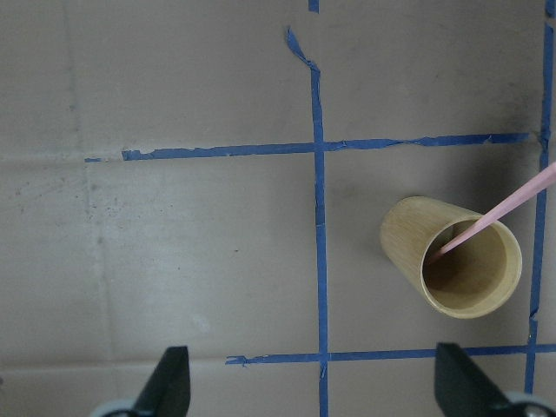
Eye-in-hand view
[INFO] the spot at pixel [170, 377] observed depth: 12.2 centimetres
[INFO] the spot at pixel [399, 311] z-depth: 45.3 centimetres
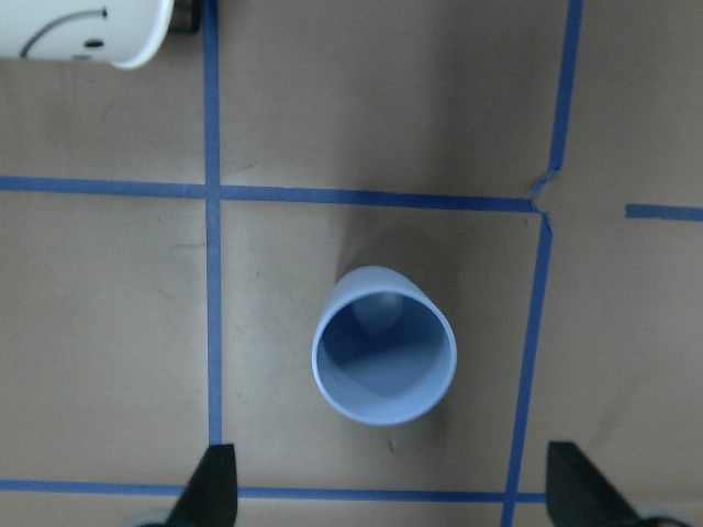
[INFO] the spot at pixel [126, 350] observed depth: 37.9 centimetres
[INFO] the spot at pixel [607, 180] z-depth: 36.3 centimetres
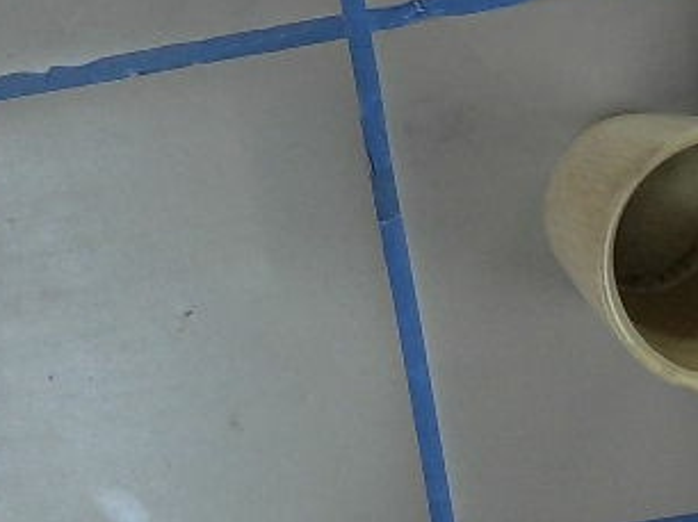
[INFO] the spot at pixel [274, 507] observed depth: 47.6 centimetres
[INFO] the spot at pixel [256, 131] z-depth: 44.6 centimetres
